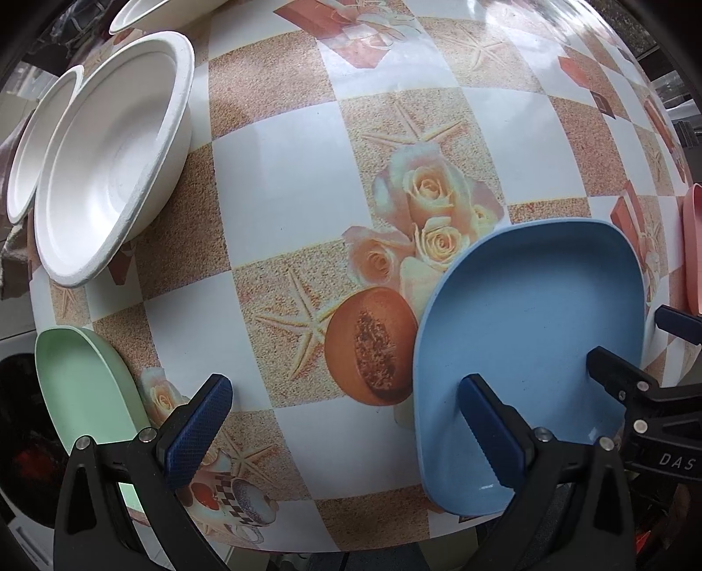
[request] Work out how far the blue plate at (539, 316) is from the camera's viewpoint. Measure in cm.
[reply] Around 11.3 cm.
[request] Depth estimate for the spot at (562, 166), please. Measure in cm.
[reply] That's 10.9 cm.
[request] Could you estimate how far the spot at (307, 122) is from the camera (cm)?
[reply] Estimated at 11.4 cm.
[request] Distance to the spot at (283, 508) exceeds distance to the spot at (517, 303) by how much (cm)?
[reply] 2.7 cm.
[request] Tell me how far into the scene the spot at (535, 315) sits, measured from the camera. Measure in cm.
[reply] About 11.3 cm from the camera.
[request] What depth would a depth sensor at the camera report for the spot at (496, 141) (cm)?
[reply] Roughly 11.0 cm.
